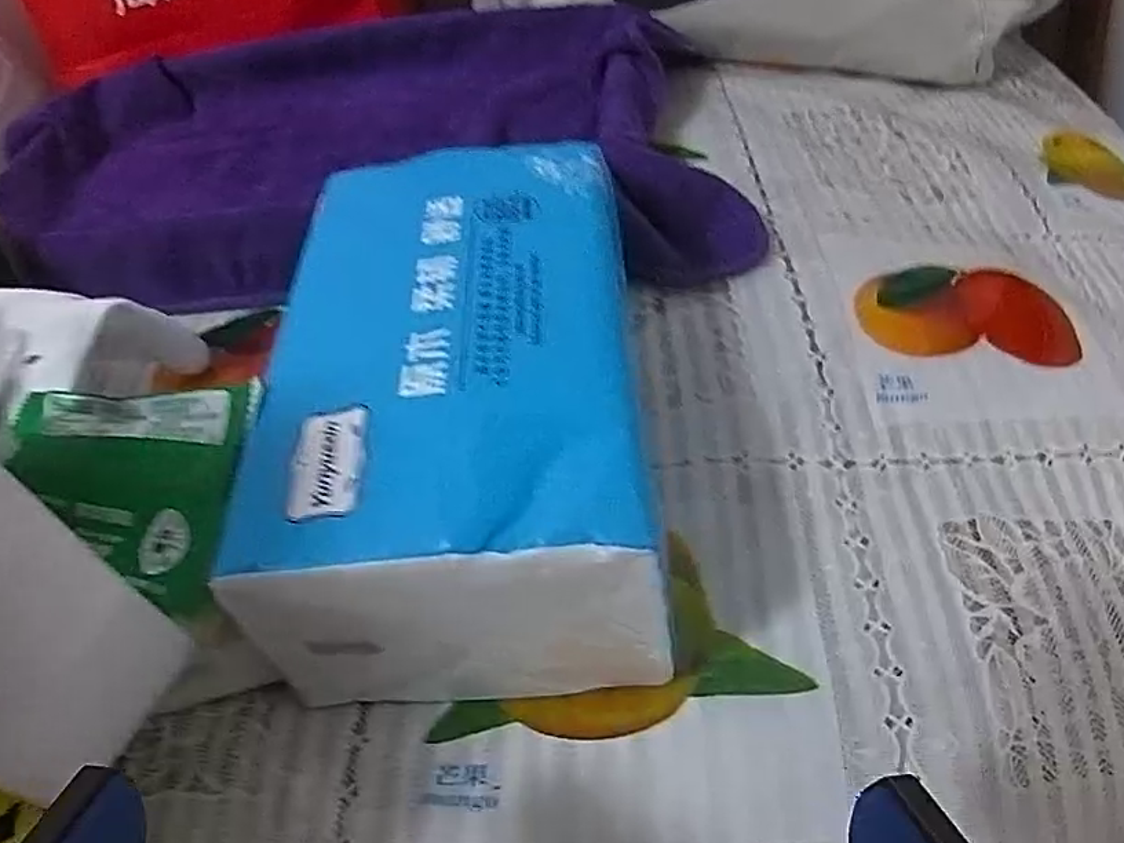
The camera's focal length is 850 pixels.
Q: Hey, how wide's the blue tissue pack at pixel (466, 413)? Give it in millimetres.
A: 83 mm
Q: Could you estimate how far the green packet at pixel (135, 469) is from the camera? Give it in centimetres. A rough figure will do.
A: 20 cm
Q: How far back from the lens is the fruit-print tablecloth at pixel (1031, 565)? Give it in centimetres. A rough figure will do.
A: 19 cm
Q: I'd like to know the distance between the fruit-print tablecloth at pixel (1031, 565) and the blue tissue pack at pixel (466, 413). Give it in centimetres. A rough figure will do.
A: 15 cm
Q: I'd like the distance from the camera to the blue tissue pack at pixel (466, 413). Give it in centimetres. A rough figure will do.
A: 17 cm
